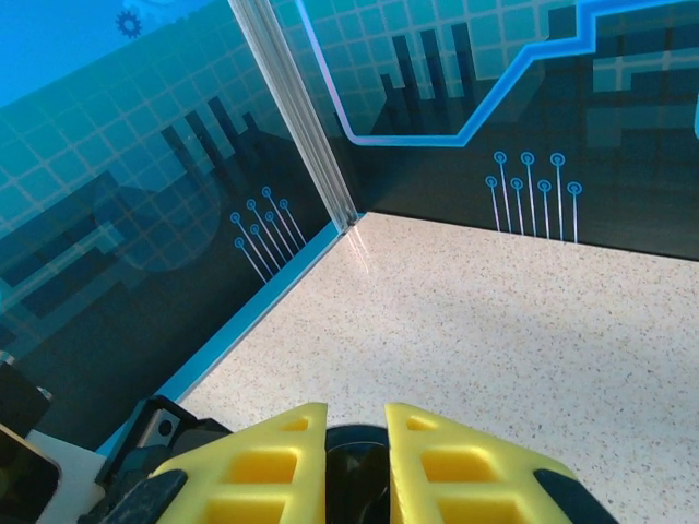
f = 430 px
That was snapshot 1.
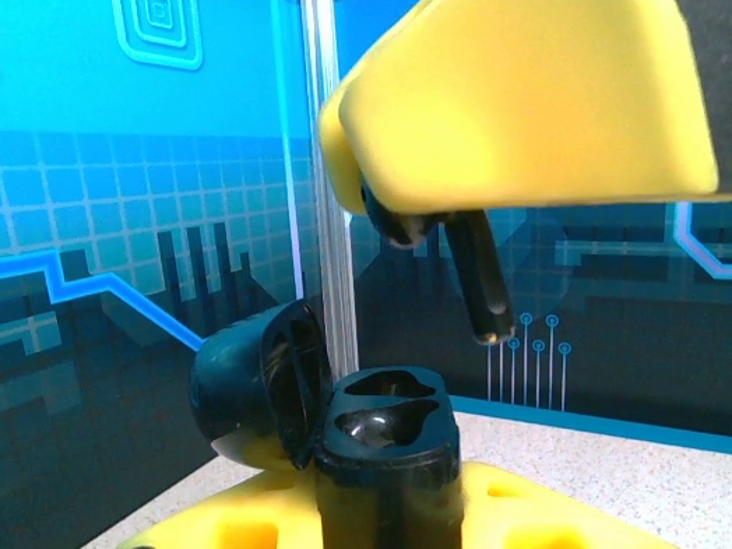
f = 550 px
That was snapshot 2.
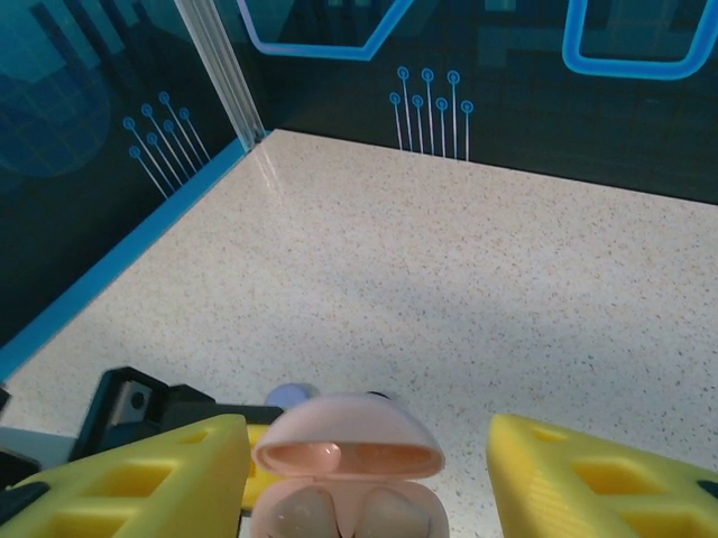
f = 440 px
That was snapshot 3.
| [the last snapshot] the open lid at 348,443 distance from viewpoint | 10 cm |
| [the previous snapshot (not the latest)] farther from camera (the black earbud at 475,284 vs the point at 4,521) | the point at 4,521 |
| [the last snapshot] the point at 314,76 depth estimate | 69 cm |
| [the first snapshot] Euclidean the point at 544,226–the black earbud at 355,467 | 58 cm |
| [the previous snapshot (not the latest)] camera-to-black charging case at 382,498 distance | 6 cm |
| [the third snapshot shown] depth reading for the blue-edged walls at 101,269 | 67 cm |
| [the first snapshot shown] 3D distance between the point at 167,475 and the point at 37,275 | 59 cm |
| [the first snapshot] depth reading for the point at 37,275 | 52 cm |
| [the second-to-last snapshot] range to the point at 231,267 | 72 cm |
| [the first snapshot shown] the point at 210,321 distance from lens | 71 cm |
